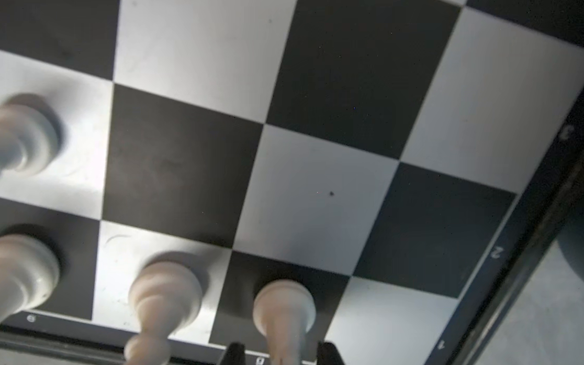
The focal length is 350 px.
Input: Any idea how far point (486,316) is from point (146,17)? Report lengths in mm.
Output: approx 123 millimeters
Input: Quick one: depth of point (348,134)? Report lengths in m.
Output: About 0.087 meters from the camera.
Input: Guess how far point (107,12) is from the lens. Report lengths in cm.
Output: Looks like 7.2 centimeters.
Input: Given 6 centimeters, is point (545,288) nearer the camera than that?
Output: No.
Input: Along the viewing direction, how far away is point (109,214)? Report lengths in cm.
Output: It's 9.2 centimeters away.
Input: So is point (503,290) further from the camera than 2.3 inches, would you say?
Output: Yes.
